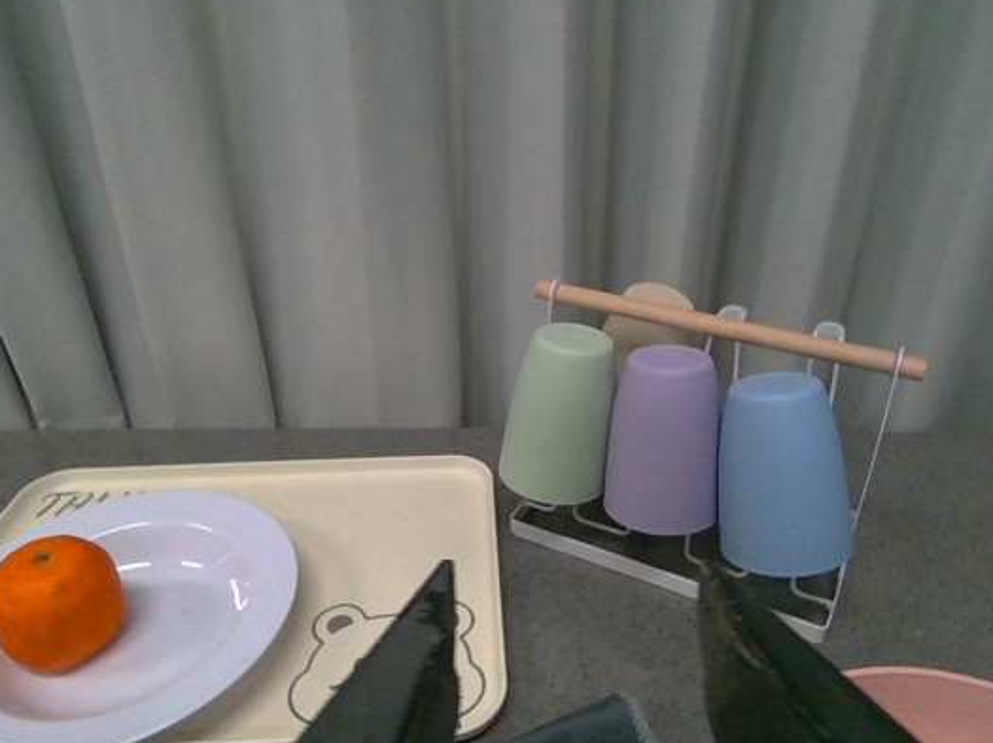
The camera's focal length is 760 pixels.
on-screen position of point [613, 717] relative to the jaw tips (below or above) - below
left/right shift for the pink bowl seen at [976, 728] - right 0.199 m
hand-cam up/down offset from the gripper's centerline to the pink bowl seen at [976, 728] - down 0.213 m
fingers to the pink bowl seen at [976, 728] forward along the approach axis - 0.137 m
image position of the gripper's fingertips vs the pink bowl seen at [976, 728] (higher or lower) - higher
